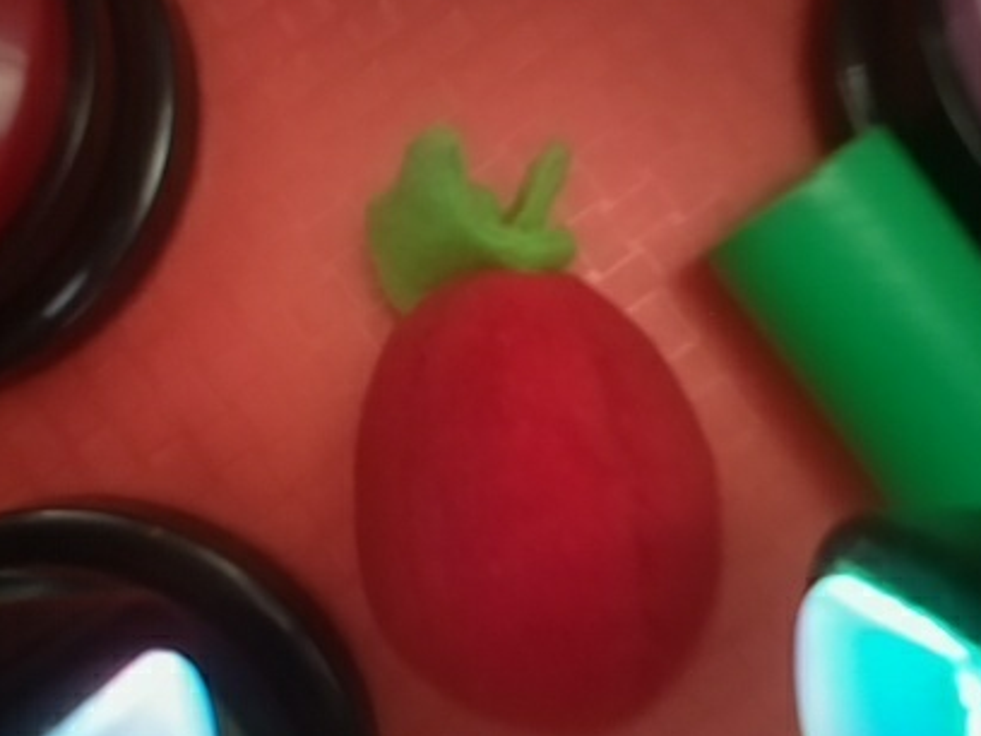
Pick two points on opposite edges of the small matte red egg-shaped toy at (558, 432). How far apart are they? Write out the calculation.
Actual size ~ 3.9 cm
Endpoints: (361, 432), (703, 432)
Apparent size = 703 - 361 = 342 px
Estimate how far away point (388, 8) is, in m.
0.125
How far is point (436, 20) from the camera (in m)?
0.125
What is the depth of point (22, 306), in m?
0.106
